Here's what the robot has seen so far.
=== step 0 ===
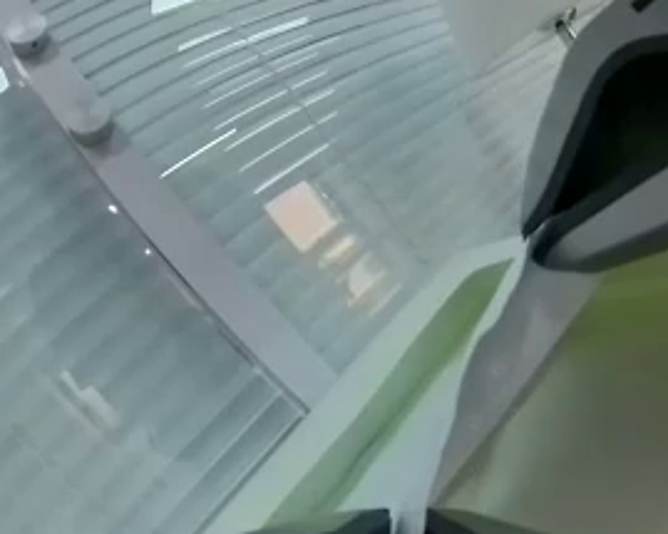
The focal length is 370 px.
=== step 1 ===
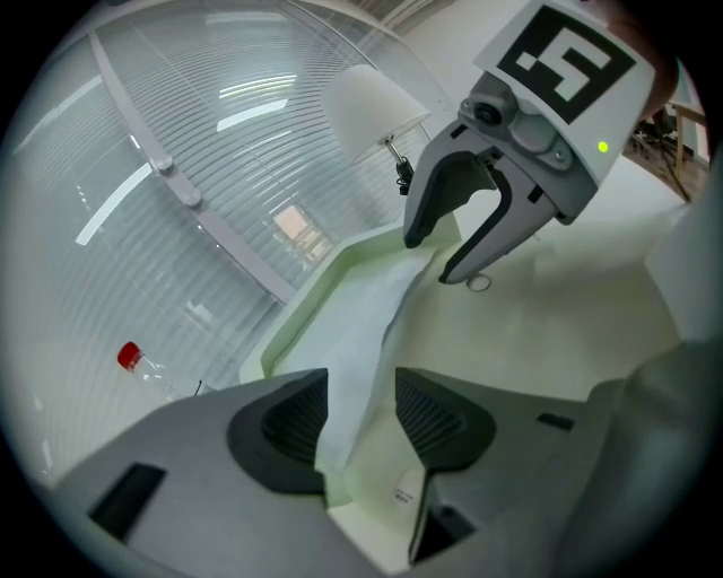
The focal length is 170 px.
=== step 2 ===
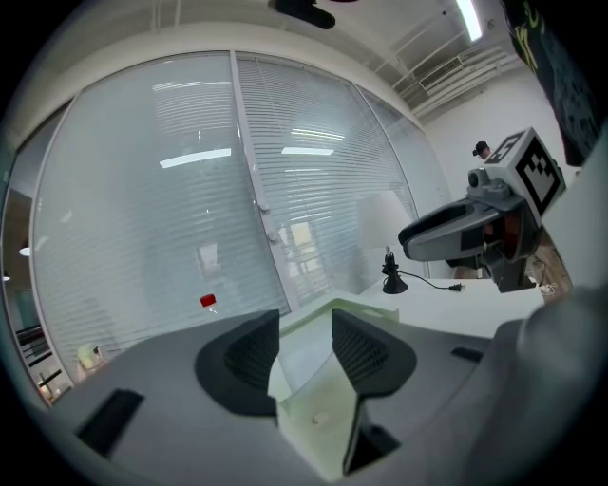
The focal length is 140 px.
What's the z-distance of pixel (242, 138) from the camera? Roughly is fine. ~415 millimeters.
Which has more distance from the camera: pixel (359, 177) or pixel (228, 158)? Pixel (359, 177).
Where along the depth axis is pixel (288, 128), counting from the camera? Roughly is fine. ~502 millimeters.
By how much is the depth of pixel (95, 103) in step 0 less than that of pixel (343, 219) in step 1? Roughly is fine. 166 millimeters.
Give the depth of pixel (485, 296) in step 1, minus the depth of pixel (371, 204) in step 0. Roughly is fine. -191 millimeters.
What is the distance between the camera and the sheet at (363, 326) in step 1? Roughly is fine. ~204 millimeters.
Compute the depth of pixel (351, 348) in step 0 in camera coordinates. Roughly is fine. ~299 millimeters.
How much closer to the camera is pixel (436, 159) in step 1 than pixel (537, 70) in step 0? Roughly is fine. 389 millimeters.
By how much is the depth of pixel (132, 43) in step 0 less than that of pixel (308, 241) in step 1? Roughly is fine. 64 millimeters.
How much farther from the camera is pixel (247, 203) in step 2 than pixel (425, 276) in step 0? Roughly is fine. 73 millimeters.
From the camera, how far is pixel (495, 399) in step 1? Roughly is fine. ~47 millimeters.
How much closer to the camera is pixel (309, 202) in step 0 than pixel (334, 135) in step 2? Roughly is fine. 293 millimeters.
